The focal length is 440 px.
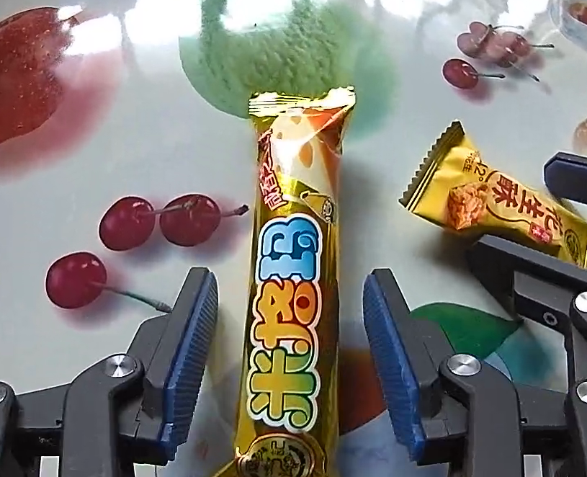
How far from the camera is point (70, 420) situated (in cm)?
6.7

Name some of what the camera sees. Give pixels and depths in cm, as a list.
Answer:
- long snack bar (292, 298): 10.7 cm
- table (117, 88): 15.4 cm

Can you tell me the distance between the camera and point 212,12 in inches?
6.90

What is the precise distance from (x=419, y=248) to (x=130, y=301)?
3.67 inches

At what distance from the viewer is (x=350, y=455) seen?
0.117 m

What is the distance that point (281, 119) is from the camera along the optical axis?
0.131 meters

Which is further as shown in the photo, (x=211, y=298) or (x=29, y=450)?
(x=211, y=298)

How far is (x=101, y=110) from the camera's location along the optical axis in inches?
5.89

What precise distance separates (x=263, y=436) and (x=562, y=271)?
0.090 metres

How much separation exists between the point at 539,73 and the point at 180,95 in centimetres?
17.3

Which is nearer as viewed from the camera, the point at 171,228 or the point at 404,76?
the point at 171,228

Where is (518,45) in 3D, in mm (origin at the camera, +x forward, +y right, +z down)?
(194, 120, -97)

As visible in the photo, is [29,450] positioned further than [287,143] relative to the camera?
No

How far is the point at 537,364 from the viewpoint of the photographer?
5.20 inches

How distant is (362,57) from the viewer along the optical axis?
0.174 metres

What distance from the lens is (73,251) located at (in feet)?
0.424

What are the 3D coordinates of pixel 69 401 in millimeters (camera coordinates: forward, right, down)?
(72, -41, 32)

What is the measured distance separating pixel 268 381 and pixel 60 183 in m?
0.097
